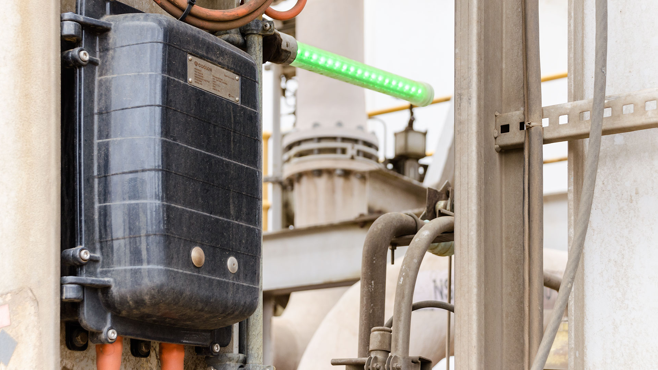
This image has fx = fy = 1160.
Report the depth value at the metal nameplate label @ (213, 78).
180.6 centimetres

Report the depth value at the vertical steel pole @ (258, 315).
195.1 centimetres

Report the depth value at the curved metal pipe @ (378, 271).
230.1 centimetres

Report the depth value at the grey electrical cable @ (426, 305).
250.0 centimetres

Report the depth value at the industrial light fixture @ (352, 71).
243.8 centimetres

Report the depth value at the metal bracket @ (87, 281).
167.2 centimetres

